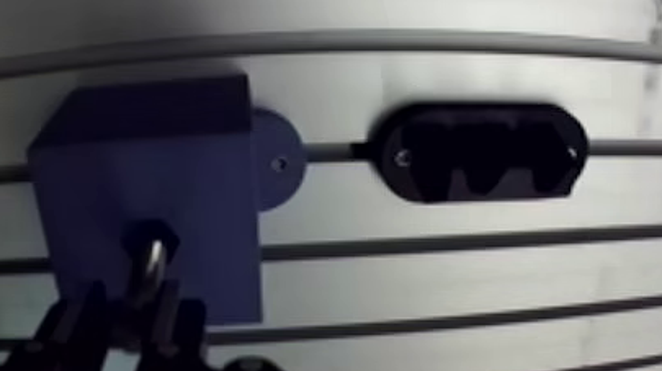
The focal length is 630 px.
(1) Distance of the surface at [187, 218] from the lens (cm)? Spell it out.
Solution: Twenty centimetres.
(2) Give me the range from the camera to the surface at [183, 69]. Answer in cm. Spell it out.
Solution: Twenty-five centimetres.
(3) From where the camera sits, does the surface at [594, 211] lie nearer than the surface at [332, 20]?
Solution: No.
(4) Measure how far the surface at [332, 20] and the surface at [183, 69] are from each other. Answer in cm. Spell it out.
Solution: Six centimetres.
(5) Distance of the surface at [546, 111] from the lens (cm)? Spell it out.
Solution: Twenty-eight centimetres.
